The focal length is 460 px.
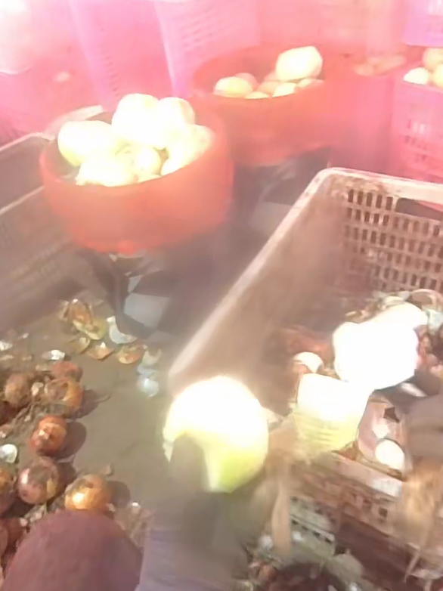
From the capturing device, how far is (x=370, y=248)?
0.881m

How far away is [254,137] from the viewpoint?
911 millimetres

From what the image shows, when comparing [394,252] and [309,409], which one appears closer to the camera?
[309,409]

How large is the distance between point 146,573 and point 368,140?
1.157 meters

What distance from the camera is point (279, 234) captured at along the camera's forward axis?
0.698 meters

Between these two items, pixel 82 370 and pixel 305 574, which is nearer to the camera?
pixel 305 574

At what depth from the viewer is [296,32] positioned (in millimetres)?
1104

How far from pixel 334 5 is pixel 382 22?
11.3cm

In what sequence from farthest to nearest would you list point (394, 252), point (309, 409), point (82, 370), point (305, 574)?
point (82, 370) → point (394, 252) → point (305, 574) → point (309, 409)

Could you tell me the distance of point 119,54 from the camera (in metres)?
1.277

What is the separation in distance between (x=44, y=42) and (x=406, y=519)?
63.47 inches

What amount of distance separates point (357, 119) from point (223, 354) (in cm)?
83.7

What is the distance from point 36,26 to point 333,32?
35.43 inches

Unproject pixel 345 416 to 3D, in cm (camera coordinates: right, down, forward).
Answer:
(9.9, 9.7, 37.0)

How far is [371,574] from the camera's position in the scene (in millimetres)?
591

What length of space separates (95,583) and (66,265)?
941mm

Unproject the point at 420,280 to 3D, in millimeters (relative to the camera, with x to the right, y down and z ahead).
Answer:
(379, -29, 876)

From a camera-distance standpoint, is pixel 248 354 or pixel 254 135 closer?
pixel 248 354

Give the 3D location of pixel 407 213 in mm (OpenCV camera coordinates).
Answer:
(321, -142, 797)

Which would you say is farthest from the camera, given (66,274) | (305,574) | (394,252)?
(66,274)

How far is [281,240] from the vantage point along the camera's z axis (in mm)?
698

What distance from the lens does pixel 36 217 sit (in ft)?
3.813

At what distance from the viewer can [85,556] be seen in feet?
1.242
